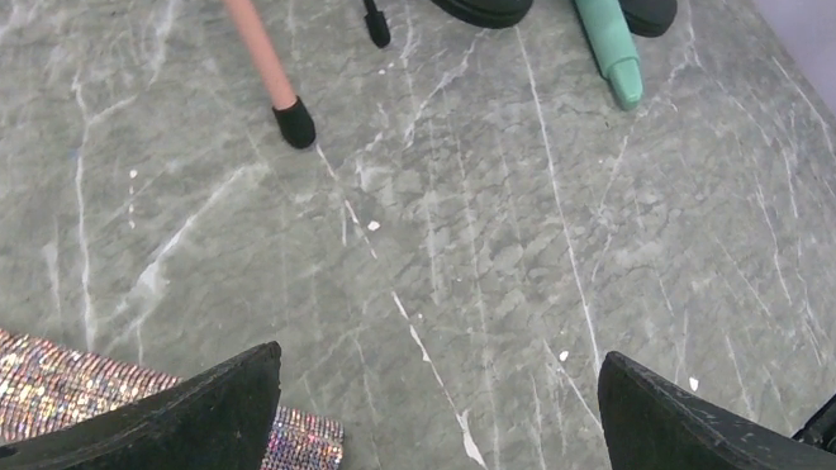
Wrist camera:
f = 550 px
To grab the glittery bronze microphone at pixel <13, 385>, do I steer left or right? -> It's left for the glittery bronze microphone at pixel <13, 385>.
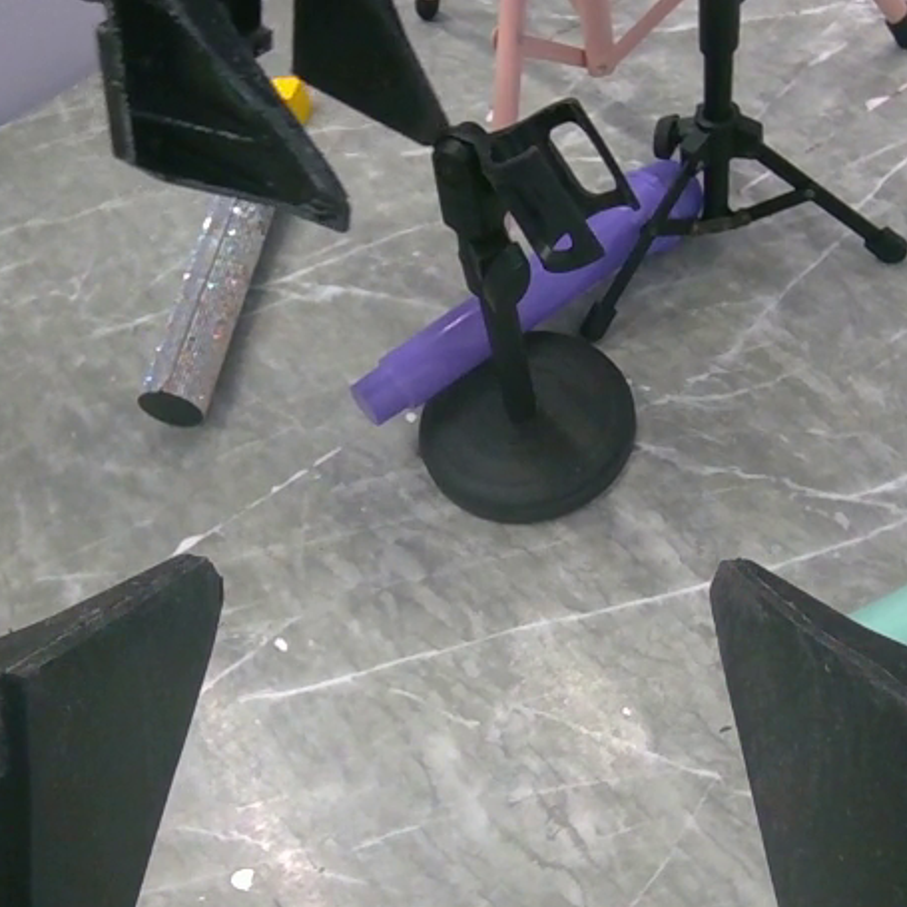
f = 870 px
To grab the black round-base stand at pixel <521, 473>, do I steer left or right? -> It's right for the black round-base stand at pixel <521, 473>.
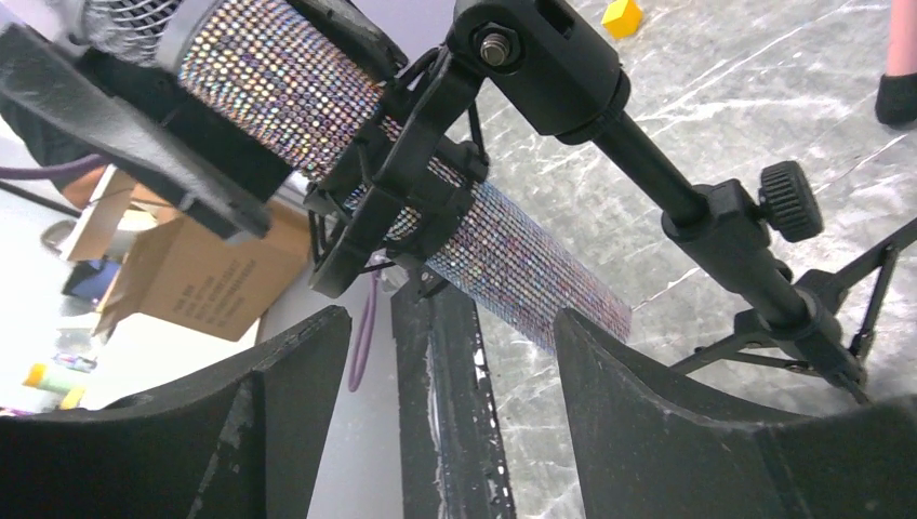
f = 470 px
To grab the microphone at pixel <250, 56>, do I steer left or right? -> It's left for the microphone at pixel <250, 56>.
